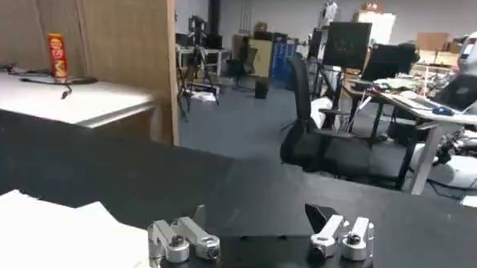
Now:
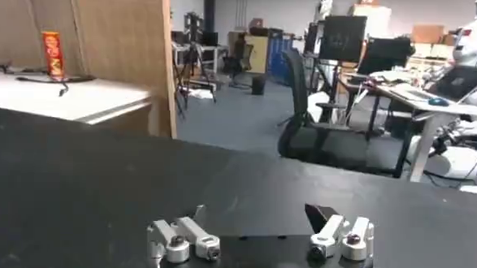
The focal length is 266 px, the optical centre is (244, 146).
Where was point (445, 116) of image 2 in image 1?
[450, 125]
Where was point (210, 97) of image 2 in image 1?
[213, 99]
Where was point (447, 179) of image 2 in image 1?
[450, 189]
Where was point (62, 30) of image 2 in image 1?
[67, 31]
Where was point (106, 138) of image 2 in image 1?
[106, 142]
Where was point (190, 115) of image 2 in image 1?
[193, 118]
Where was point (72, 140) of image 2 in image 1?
[72, 144]
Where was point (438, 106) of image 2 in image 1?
[442, 115]
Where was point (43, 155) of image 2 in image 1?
[42, 159]
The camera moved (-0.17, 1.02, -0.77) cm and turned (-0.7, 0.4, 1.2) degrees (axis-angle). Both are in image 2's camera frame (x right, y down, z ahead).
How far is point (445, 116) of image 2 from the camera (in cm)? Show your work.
Same point in image 1: (450, 125)
Lens distortion: small
Without the rotation = (450, 125) rotated by (0.7, -0.4, -1.2) degrees = (447, 118)
Disparity in x = 447 - 445 = 2 px, too small to triangulate
Depth ≈ 133.9 cm
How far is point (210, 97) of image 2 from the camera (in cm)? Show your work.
Same point in image 1: (213, 99)
Lens distortion: small
Without the rotation = (213, 99) rotated by (0.7, -0.4, -1.2) degrees = (210, 96)
Disparity in y = 96 - 97 = -1 px, too small to triangulate
Depth ≈ 481.1 cm
